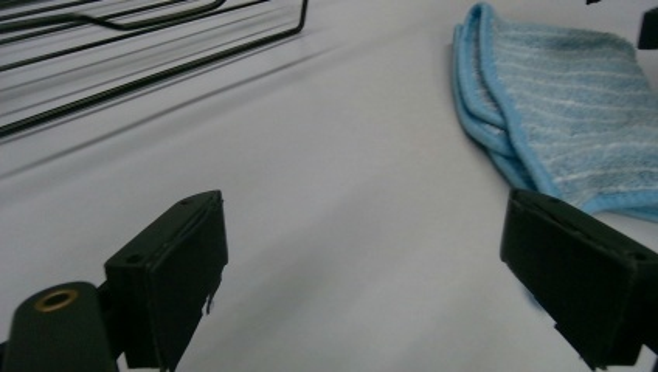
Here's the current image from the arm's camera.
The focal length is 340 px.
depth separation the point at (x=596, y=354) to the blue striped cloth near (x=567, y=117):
15.4 centimeters.
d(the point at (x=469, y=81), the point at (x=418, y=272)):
13.9 centimeters.
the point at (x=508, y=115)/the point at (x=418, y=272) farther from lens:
The point at (x=508, y=115).
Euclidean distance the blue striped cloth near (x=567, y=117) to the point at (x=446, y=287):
15.2 centimeters.
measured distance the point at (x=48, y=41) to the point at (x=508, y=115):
28.5 centimeters.
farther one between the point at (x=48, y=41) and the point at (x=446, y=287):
The point at (x=48, y=41).
